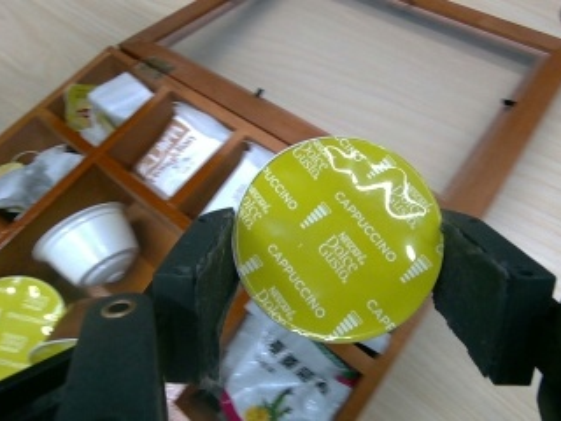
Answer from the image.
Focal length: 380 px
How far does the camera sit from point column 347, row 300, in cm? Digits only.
8.8
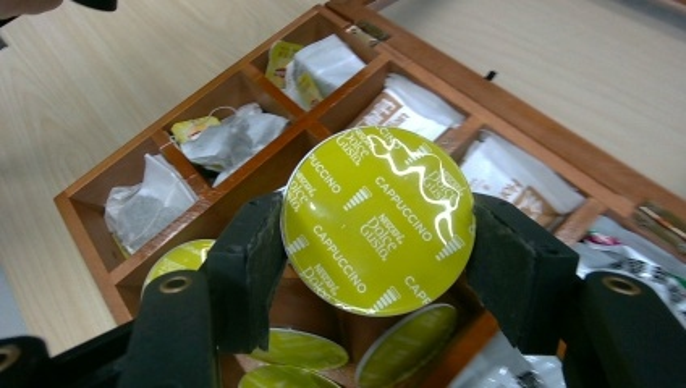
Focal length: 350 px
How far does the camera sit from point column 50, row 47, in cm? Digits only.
32.3
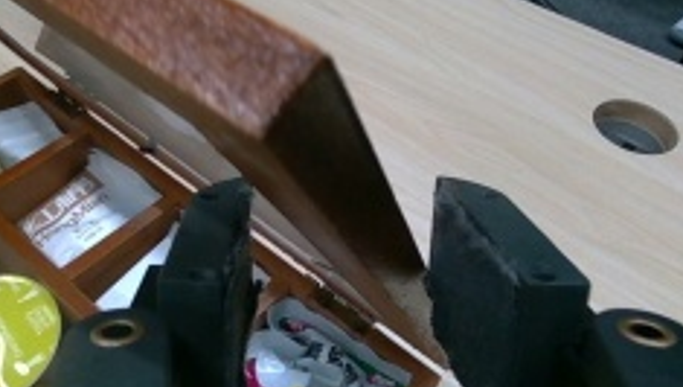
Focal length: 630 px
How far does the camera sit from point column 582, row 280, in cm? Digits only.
7.3
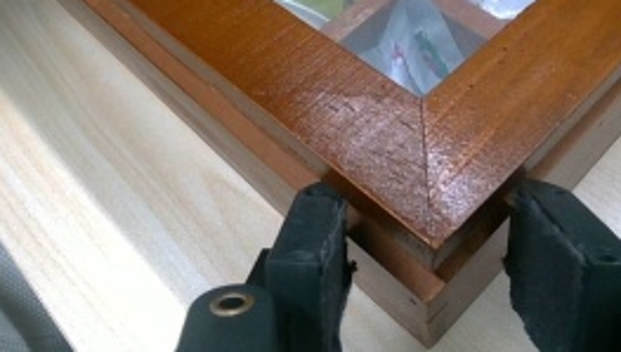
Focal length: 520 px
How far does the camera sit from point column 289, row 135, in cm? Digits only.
9.6
